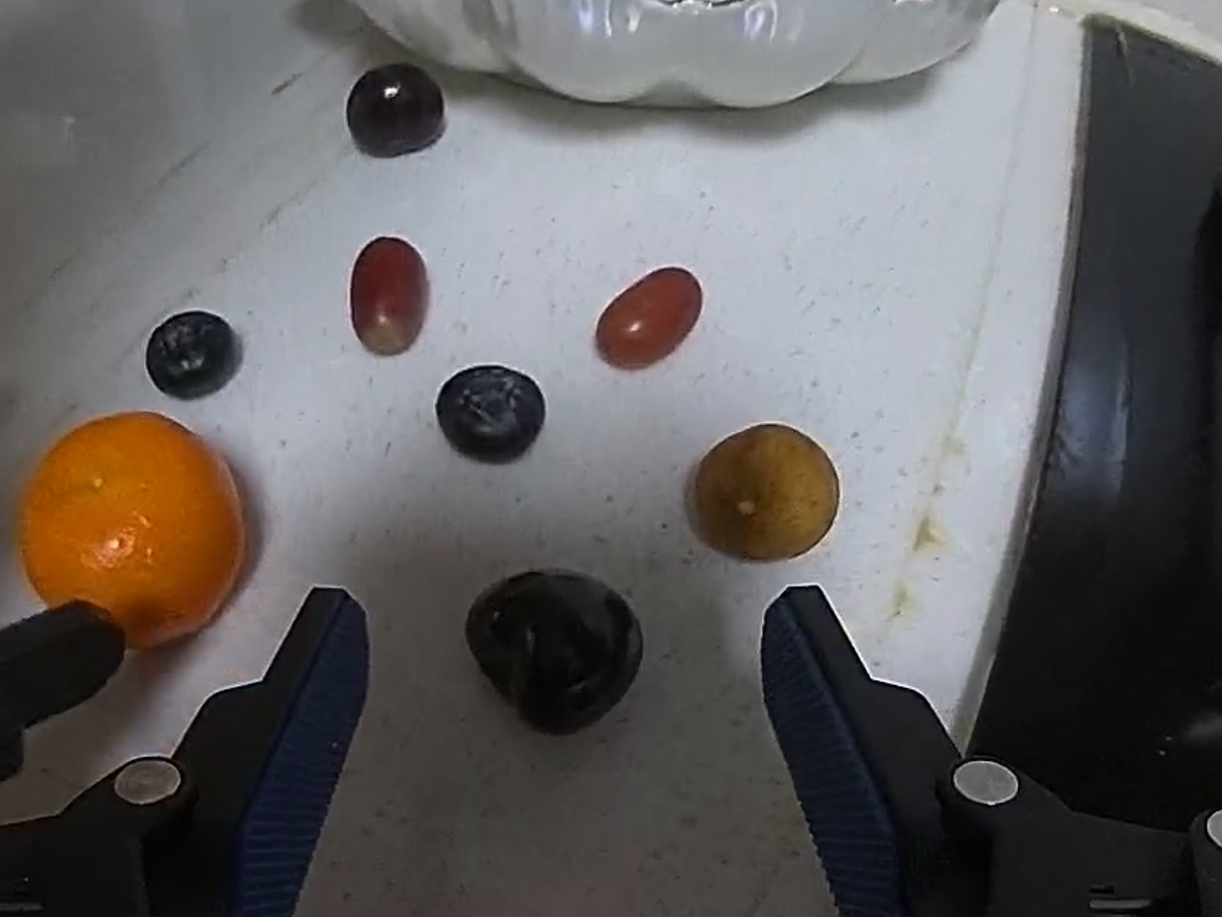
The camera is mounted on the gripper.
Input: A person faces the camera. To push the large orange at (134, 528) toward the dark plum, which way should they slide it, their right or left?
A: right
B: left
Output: B: left
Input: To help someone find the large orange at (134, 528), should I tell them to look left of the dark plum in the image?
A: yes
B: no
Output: A: yes
